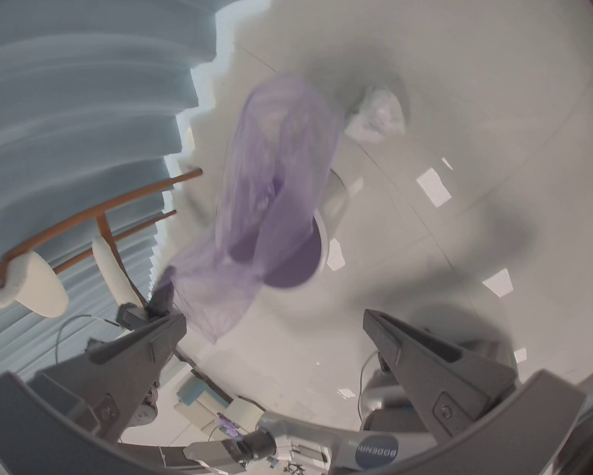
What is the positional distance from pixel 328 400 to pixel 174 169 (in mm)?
1559

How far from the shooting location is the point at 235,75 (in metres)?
0.415

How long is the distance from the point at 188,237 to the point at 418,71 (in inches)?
42.03

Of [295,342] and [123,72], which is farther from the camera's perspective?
[295,342]

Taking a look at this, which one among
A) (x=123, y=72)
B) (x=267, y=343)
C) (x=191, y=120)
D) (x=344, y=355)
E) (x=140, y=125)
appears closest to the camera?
(x=123, y=72)

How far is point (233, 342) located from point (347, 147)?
139.9 cm

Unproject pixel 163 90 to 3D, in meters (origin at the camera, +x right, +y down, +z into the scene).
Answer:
(-0.353, -0.396, 0.362)

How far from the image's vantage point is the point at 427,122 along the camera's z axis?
29.7cm

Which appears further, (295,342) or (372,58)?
(295,342)

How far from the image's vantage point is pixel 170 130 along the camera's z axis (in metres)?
0.535

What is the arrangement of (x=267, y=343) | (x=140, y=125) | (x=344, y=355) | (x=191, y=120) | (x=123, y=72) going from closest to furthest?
(x=123, y=72) < (x=140, y=125) < (x=191, y=120) < (x=344, y=355) < (x=267, y=343)

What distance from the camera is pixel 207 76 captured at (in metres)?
0.445

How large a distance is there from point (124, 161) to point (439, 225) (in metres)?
0.874

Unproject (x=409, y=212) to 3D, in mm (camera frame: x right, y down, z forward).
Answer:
(252, -52, 397)

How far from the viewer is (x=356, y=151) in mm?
387

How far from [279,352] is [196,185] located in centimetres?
95.0

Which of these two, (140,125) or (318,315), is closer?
(140,125)

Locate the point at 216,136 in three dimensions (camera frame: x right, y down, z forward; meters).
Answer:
(-0.254, -0.327, 0.542)

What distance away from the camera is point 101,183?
43.6 cm

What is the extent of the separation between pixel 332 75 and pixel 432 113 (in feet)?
0.708

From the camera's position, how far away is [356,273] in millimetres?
539

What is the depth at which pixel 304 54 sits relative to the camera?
32.6cm

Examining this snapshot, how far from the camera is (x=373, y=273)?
1.683 ft
